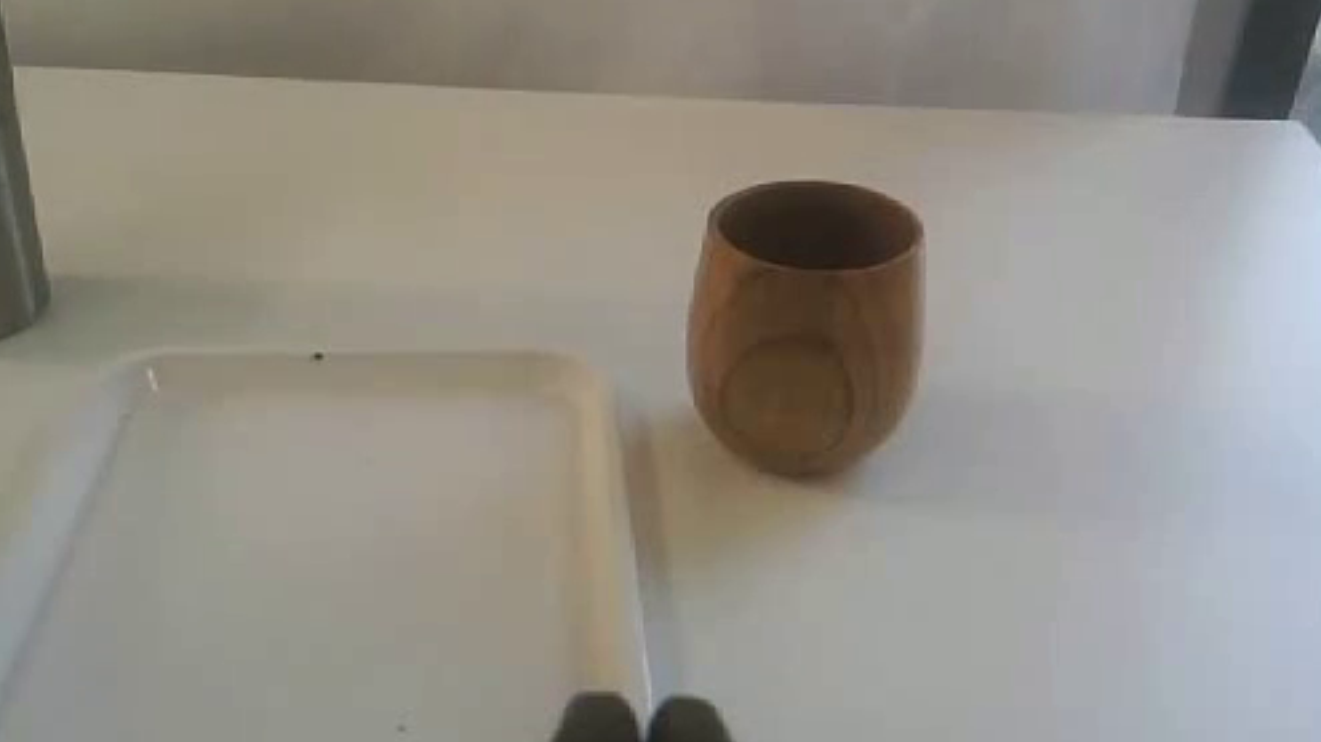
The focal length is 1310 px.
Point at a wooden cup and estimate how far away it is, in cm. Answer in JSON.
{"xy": [804, 316], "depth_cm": 41.0}
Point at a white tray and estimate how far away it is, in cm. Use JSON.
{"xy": [294, 604], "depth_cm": 39.3}
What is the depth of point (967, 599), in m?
0.402
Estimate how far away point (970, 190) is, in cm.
65.7
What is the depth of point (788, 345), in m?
0.417
